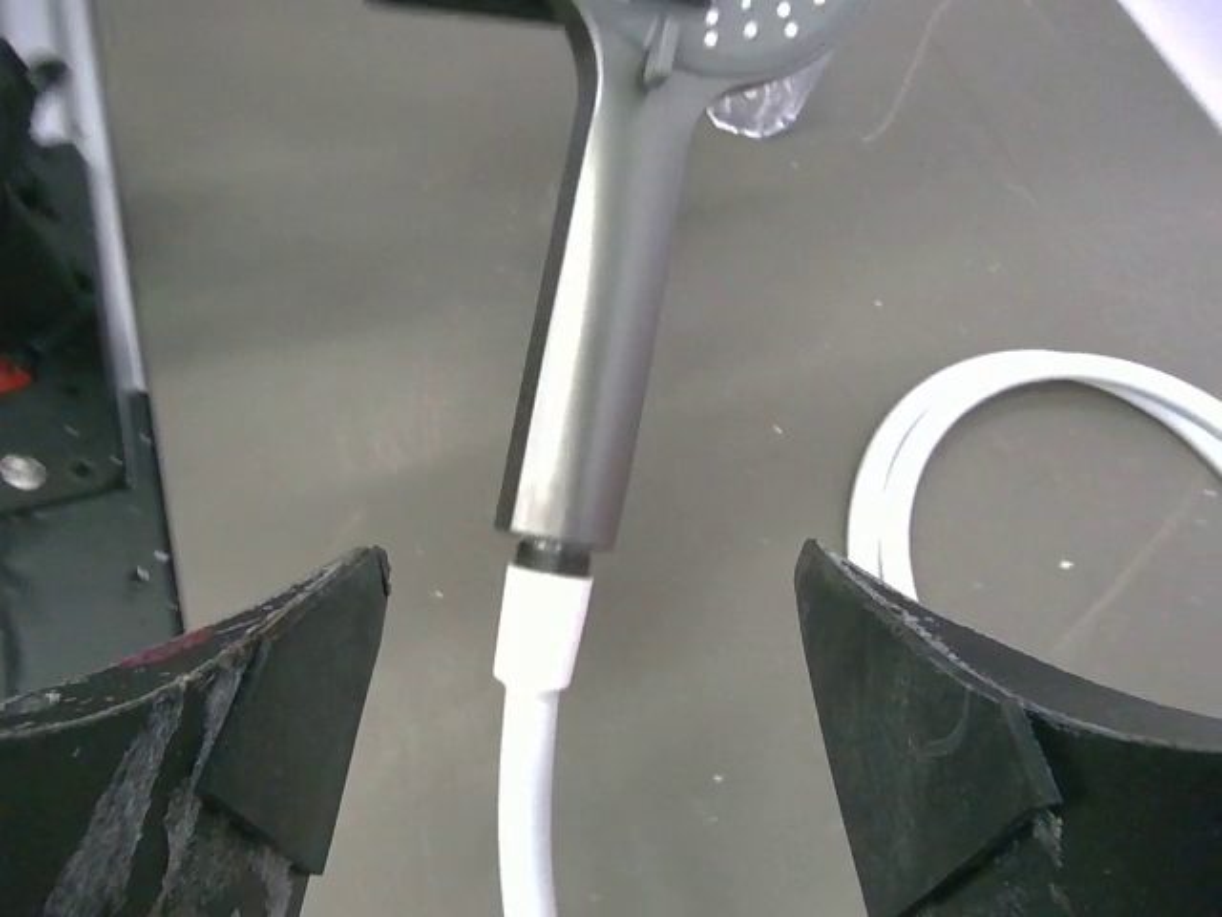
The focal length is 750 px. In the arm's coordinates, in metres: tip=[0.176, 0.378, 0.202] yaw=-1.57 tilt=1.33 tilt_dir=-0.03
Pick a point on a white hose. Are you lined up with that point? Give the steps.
White hose: at (902, 447)
Spot straight below the gripper: (569, 625)
Gap right in the image ≈ 0.173 m
Gap up in the image ≈ 0.122 m
Image right, in the arm's axes = (cos(yaw), sin(yaw)) = (cos(-1.57), sin(-1.57)) = (0.001, -1.000)
Image up, in the arm's axes = (-sin(yaw), cos(yaw)) = (1.000, 0.001)
Move = gap right × image right + gap up × image up = 0.173 × (0.001, -1.000) + 0.122 × (1.000, 0.001) = (0.122, -0.173) m
Goal = tip + move = (0.176, 0.378) + (0.122, -0.173) = (0.298, 0.205) m
Distance to move = √(0.122² + (-0.173)²) = 0.212 m
Lined up (within 0.02 m)? 0.212 ≥ 0.02, so no
